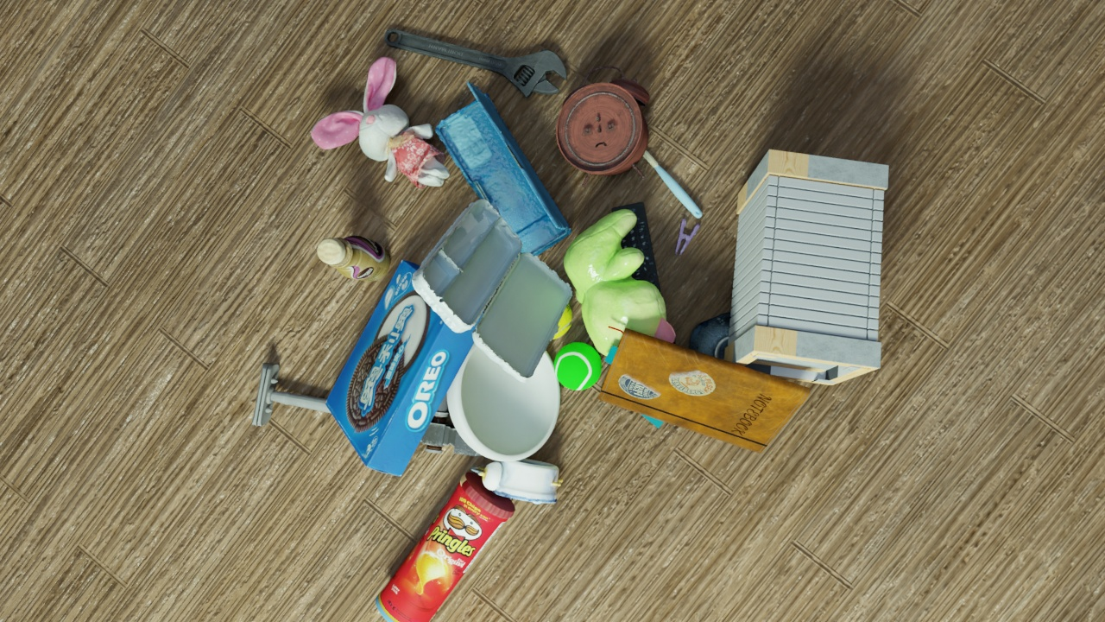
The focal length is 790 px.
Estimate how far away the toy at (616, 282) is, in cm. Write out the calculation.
Endpoints: (628, 207), (664, 341)
Actual size: about 18.0 cm
Size in the image = sqrt((664 - 628)^2 + (341 - 207)^2) = 139 px
Depth = focal length * actual size / size in the image = 790 * 18.0 / 139 = 102.3 cm
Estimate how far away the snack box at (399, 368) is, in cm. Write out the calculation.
Endpoints: (404, 260), (394, 475)
Actual size: about 28.3 cm
Size in the image = sqrt((404 - 394)^2 + (475 - 260)^2) = 215 px
Depth = focal length * actual size / size in the image = 790 * 28.3 / 215 = 104.0 cm
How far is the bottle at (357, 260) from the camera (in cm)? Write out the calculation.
Endpoints: (318, 243), (388, 270)
Actual size: about 10.0 cm
Size in the image = sqrt((388 - 318)^2 + (270 - 243)^2) = 75 px
Depth = focal length * actual size / size in the image = 790 * 10.0 / 75 = 105.3 cm
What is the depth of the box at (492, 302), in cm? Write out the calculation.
Endpoints: (439, 239), (547, 348)
Actual size: about 19.0 cm
Size in the image = sqrt((547 - 439)^2 + (348 - 239)^2) = 153 px
Depth = focal length * actual size / size in the image = 790 * 19.0 / 153 = 98.1 cm
